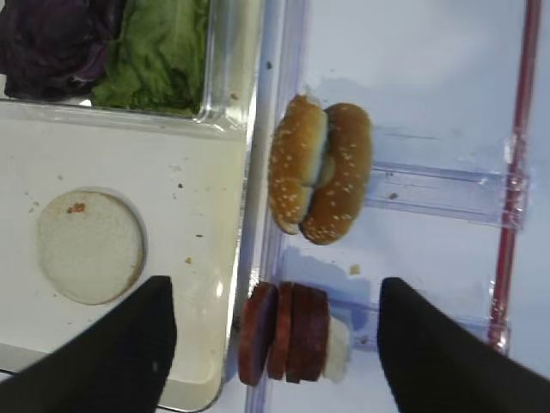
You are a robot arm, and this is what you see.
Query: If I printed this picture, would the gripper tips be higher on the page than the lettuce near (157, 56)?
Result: No.
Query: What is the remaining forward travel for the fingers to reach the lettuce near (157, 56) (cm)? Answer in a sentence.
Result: Counting only the direction the gripper points, the lettuce near (157, 56) is ahead of the jaw tips by 22.3 centimeters.
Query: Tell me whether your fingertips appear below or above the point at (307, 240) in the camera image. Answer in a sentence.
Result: The fingertips appear below the point at (307, 240) in the camera image.
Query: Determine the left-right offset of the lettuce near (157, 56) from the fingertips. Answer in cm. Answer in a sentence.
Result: Taken left-right from the claw, the lettuce near (157, 56) is located 8.5 centimeters to the left.
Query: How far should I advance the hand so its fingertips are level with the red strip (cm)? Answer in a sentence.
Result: The forward offset of the red strip from the gripper's fingertips along the tool axis is 18.4 centimeters.
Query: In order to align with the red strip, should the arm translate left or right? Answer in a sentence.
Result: To line up with the red strip, the gripper must shift right.
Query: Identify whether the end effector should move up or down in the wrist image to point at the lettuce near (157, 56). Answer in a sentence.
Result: To point straight at the lettuce near (157, 56), the robot's hand shifts in its camera picture up.
